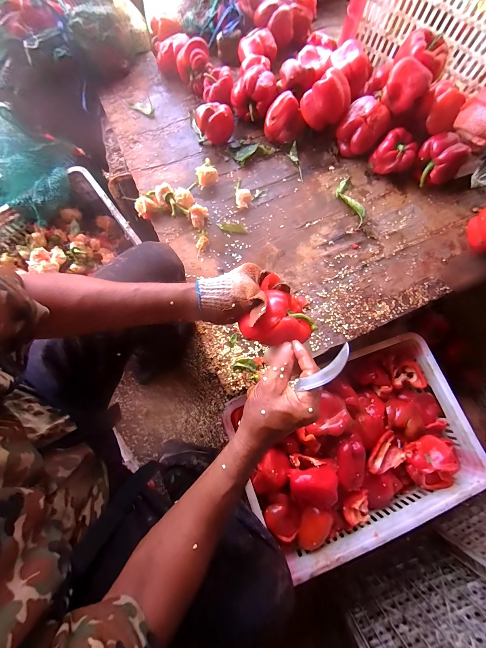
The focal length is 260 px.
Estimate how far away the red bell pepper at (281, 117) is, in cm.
62.6
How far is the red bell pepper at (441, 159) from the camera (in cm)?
60.4
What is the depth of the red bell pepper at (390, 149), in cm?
61.2
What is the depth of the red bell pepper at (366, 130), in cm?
61.3
